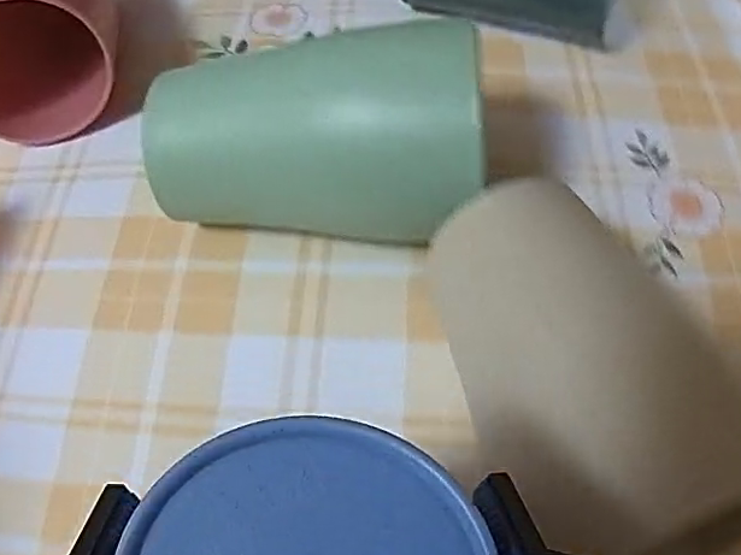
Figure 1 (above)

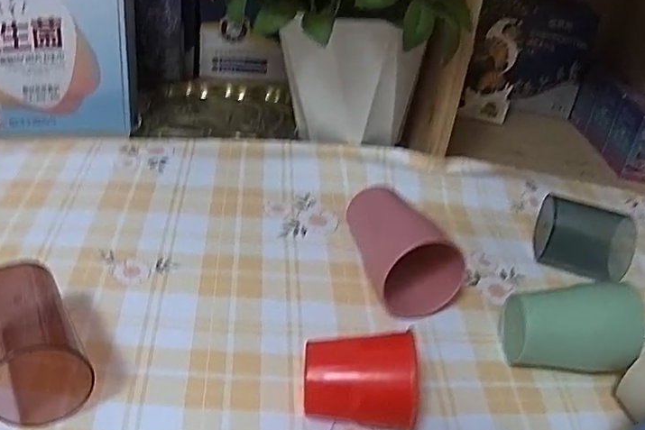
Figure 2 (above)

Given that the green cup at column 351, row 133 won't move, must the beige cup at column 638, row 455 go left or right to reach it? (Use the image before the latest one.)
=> left
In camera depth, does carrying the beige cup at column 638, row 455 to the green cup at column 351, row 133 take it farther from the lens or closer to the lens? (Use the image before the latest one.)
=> farther
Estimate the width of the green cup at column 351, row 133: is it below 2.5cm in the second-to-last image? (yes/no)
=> no
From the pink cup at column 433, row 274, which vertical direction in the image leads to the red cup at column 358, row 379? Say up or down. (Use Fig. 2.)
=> down
